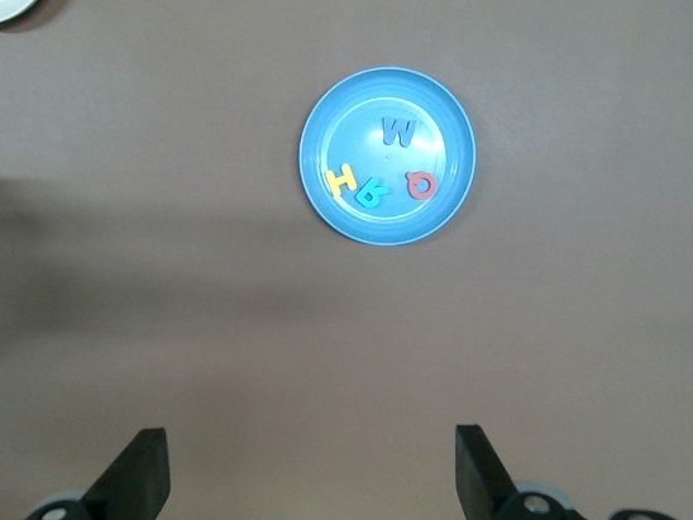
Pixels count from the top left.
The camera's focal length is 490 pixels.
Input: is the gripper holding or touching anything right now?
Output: No, nothing
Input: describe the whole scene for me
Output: A round blue plate sits on a plain grey-brown surface with four colorful letter pieces on it: blue, yellow, teal and red. Two dark gripper fingers show at the bottom edge, open and empty. Part of a white object is cut off at the top left corner, and a soft shadow falls across the left side.
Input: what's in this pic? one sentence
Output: A wrist camera view of a blue plate with four colorful letters on a plain grey-brown surface, with open black gripper fingers at the bottom.
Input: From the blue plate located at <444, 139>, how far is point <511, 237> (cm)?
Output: roughly 14.1 cm
